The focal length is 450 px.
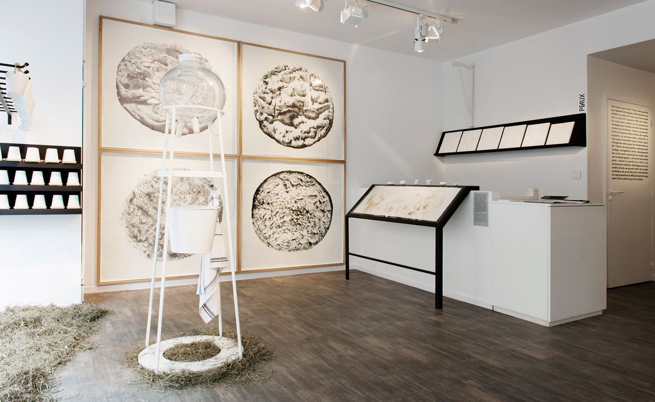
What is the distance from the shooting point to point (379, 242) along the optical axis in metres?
5.80

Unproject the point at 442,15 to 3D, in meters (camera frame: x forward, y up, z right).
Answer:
(5.25, 2.18, 1.35)

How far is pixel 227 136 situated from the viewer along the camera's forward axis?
5.43 meters

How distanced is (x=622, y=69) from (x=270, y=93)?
4.50 m

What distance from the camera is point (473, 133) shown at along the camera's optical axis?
6.65 m

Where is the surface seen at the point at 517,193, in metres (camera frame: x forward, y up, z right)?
(6.07, 0.10, 2.58)

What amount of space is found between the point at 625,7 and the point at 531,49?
1142mm

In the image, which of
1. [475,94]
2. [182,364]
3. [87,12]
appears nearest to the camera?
[182,364]

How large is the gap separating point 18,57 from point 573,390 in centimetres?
496

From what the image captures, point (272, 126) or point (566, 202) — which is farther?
point (272, 126)

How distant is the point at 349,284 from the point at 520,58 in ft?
12.5

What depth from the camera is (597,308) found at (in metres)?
4.09

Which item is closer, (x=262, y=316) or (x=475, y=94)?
(x=262, y=316)

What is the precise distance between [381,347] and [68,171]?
3.14 m

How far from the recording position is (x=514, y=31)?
571 cm

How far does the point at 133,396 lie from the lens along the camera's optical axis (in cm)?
244

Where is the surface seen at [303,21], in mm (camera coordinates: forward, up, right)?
(5496, 2217, -294)

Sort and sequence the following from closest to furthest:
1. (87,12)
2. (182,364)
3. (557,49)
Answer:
(182,364) < (87,12) < (557,49)

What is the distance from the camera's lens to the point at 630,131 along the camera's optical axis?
5.73m

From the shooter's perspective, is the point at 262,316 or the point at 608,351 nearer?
the point at 608,351

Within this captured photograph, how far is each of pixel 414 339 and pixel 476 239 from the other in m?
1.46

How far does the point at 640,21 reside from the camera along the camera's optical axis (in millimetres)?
4773

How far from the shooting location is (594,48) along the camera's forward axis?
5.16 meters
